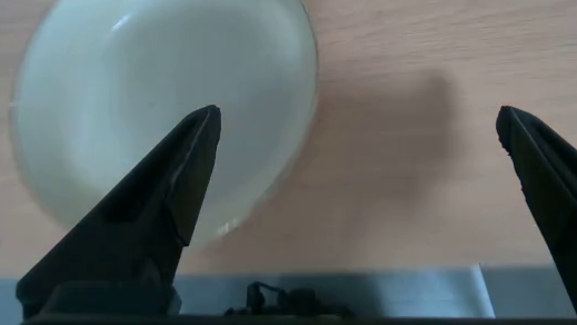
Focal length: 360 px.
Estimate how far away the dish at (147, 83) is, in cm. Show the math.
Physical size ~ 14.1 cm
Edge pixels: (23, 64), (315, 111)
Size in the image = sqrt((315 - 23)**2 + (111 - 64)**2) = 296 px
Distance = focal length * physical size / size in the image = 360 * 14.1 / 296 = 17.1 cm
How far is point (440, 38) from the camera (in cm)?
17.2
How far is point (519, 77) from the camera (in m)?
0.163
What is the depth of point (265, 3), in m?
0.190
